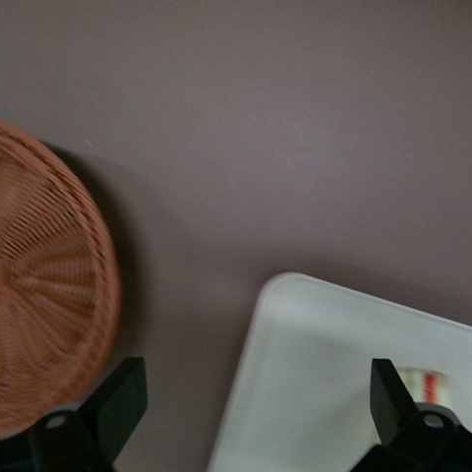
Input: Compute the up-down displacement of the sandwich at (433, 383) from the gripper's pointing axis in the gripper frame. Round it. Say it as you would aloud.
Output: down by twelve centimetres
Input: Is 40 centimetres more than the distance from the fingertips to the tray at (317, 374)?
Output: yes
Input: How big is the sideways gap from the hand to the sandwich at (433, 383), and which way? Round it. Say it as you would aloud.
Output: right by fifteen centimetres
Input: Along the approach vector, what's the offset from the TCP to the sandwich at (433, 383)? Round it. Say it as you would aloud.
Output: eighteen centimetres
